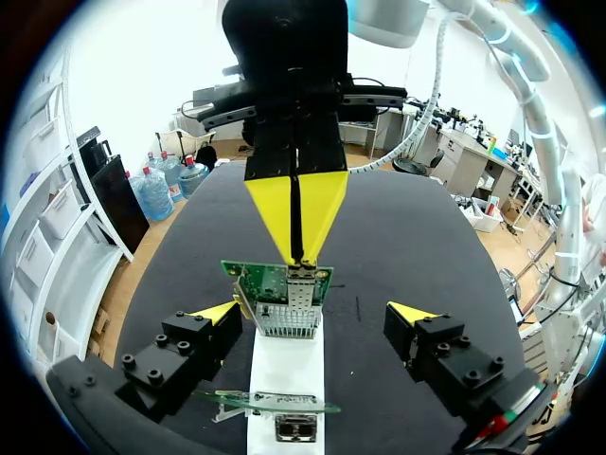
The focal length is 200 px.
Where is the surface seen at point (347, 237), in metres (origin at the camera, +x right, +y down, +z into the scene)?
(0.060, 0.010, 0.340)

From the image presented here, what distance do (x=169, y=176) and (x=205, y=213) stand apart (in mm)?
1536

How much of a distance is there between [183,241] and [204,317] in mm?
294

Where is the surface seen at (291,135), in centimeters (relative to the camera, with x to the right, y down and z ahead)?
(-1.2, -5.4, 10.2)

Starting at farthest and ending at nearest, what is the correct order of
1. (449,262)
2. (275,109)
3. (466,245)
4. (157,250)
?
(466,245)
(449,262)
(157,250)
(275,109)

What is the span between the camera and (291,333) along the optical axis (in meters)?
0.183

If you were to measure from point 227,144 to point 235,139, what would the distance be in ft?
0.576

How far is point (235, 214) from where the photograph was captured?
364 millimetres

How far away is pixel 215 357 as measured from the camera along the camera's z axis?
6.5 cm

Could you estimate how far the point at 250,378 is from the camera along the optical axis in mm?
172

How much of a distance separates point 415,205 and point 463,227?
0.143m

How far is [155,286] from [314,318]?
26.5 cm

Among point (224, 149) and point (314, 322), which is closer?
point (314, 322)

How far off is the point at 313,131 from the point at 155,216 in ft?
6.032

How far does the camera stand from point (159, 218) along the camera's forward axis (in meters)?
1.365

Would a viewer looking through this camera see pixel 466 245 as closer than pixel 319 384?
No

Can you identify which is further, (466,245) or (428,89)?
(428,89)

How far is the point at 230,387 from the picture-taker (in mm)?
160

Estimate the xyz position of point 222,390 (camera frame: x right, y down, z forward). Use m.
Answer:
(-0.102, 0.178, 0.154)

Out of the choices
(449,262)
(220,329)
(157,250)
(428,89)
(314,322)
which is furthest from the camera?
(428,89)

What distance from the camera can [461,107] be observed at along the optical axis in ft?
6.029

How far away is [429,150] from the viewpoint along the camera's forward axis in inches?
70.87

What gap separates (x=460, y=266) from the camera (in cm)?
30.2
